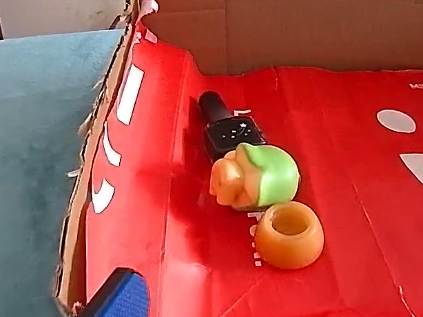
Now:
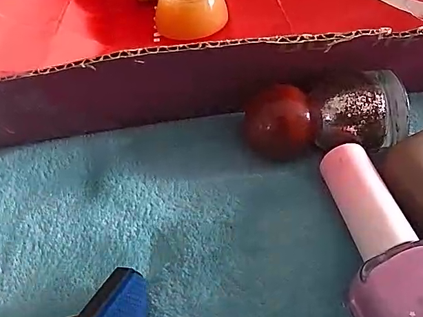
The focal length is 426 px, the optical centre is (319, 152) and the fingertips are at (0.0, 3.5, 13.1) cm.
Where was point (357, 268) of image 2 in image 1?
out of view
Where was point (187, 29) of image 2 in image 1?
[289, 261]
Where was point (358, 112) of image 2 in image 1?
out of view
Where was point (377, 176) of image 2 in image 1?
out of view
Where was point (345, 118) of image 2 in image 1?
out of view
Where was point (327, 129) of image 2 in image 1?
out of view
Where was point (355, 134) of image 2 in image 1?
out of view
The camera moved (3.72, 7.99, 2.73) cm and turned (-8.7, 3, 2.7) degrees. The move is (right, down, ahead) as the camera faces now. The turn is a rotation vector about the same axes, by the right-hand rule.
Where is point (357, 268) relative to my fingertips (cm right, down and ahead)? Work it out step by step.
Match in image 1: out of view, so can't triangulate
Estimated depth ≈ 12.5 cm
Right of the camera = (x − centre x) × depth / focal length = (357 − 319) × 12.5 / 426 = 1.1 cm
Down from the camera = (y − centre y) × depth / focal length = (268 − 152) × 12.5 / 426 = 3.4 cm
Offset = (right, down, depth) − fingertips = (1.1, 3.4, 12.5) − (0.0, 3.5, 13.1) = (1.1, -0.1, -0.6) cm
Between the fingers? yes
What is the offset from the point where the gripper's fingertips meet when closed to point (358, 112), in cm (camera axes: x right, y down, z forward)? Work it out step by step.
Match in image 1: out of view, so can't triangulate
Estimated depth ≈ 14.5 cm
Right of the camera = (x − centre x) × depth / focal length = (358 − 319) × 14.5 / 426 = 1.3 cm
Down from the camera = (y − centre y) × depth / focal length = (112 − 152) × 14.5 / 426 = -1.4 cm
Offset = (right, down, depth) − fingertips = (1.3, -1.4, 14.5) − (0.0, 3.5, 13.1) = (1.3, -4.9, 1.4) cm
Between the fingers? no
